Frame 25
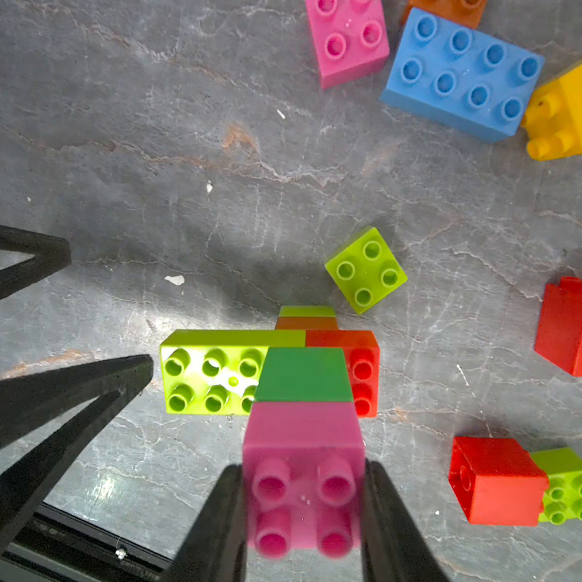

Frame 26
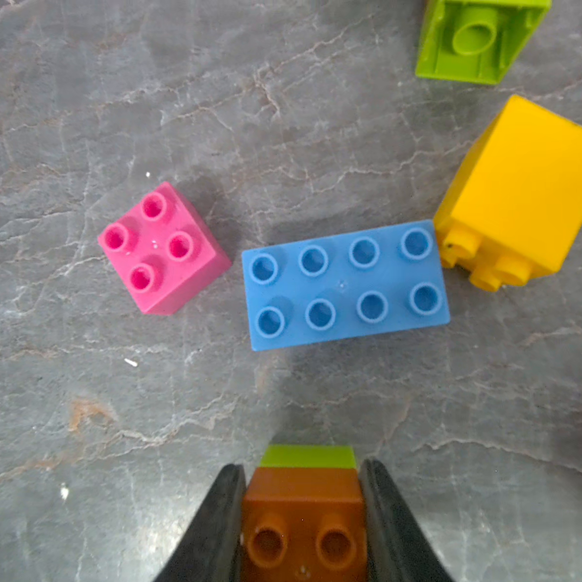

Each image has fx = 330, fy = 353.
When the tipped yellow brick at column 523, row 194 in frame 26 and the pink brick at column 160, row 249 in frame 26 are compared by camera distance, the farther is the pink brick.
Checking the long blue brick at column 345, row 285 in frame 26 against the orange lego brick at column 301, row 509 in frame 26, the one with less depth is the orange lego brick.
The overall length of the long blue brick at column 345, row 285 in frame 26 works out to 2.5 inches.
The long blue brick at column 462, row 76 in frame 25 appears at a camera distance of 5.8 inches.
